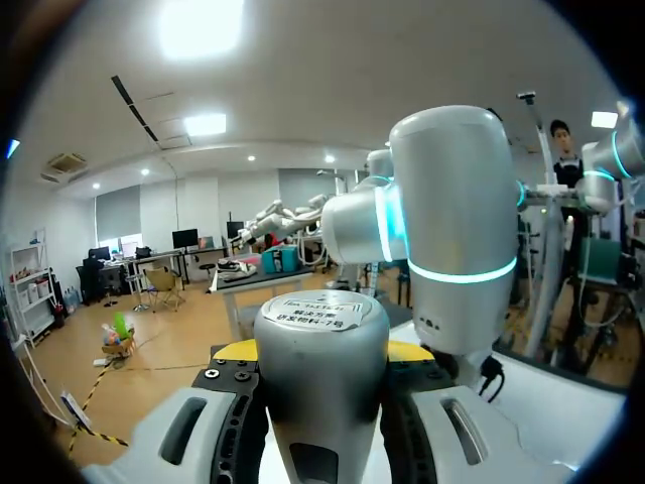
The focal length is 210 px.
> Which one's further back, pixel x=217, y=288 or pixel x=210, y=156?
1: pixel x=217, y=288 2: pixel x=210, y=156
2: pixel x=210, y=156
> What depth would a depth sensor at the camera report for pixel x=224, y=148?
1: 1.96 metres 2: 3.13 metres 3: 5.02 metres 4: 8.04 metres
2: 3.13 metres
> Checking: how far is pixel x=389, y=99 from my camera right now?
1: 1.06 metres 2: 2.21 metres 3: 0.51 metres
2: 2.21 metres
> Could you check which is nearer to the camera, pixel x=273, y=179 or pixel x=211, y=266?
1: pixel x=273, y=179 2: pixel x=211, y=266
2: pixel x=211, y=266
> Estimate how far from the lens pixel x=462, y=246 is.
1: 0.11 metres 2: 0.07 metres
1: 0.11 metres
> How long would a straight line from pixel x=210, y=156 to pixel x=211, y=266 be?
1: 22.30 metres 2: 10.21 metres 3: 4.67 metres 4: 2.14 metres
4: 2.14 metres
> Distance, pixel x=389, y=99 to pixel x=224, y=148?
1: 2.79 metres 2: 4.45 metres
1: 2.79 metres
